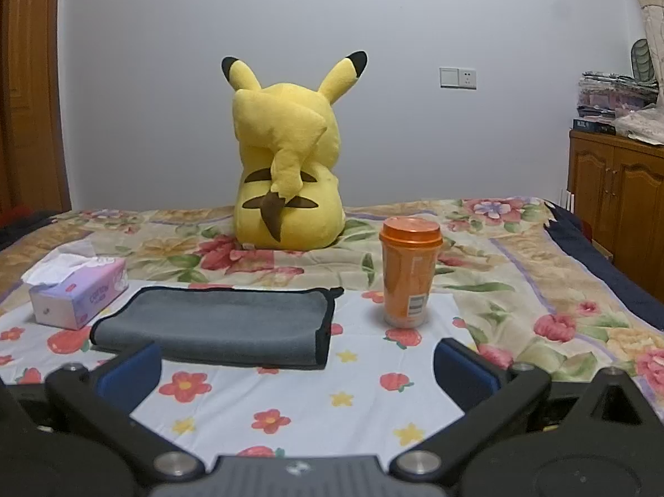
If the picture were rotated 90 degrees clockwise, would the yellow plush toy appear above or below the orange cup?
above

If the wrist camera were rolled a full turn about its viewing axis before the shot, which side of the orange cup would the yellow plush toy appear on, left or right?
left

Pushing the tissue box at pixel x=69, y=303 from its right side in the image, would it travel toward the edge or the middle of the photo?
the edge

If the image is covered over from the top downward, is the orange cup hidden before the yellow plush toy?
no

If a cord tied at the lens exactly reached the orange cup, would it be too short for the yellow plush toy?
yes

